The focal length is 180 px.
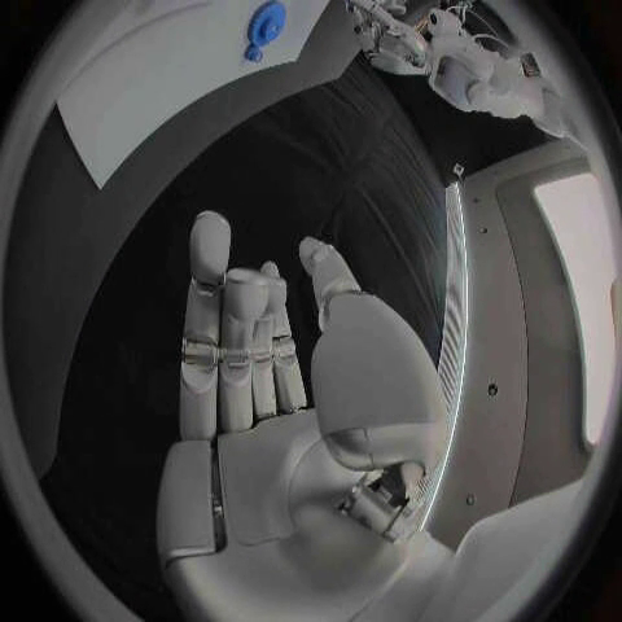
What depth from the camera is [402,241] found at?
1170mm

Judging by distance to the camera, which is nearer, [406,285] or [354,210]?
[354,210]

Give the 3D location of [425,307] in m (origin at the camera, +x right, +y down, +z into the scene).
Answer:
(1.081, -0.017, 1.363)

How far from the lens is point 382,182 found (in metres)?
1.08

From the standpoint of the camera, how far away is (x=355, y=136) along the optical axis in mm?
952

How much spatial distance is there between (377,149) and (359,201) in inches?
23.35

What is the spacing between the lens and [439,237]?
1.77 meters

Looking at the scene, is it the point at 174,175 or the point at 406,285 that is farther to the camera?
the point at 406,285

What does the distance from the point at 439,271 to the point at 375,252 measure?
4.393 feet

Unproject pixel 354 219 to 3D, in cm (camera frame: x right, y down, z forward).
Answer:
(26.3, -40.0, 88.9)

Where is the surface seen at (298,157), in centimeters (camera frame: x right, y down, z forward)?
(-3.7, -57.1, 69.3)

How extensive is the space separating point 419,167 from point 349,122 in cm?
132.7

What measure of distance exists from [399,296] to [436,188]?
205.5 centimetres

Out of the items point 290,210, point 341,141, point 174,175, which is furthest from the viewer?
point 341,141

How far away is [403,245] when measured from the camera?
46.39 inches

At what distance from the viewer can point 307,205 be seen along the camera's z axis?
2.342 feet

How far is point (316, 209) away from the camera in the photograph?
0.74 metres

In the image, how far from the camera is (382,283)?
1001 millimetres

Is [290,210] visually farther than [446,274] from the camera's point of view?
No

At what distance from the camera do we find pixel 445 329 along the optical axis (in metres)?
1.67

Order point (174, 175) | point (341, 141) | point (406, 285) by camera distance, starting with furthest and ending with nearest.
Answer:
point (406, 285) > point (341, 141) > point (174, 175)

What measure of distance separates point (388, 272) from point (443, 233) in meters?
1.76

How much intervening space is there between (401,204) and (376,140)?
0.47m
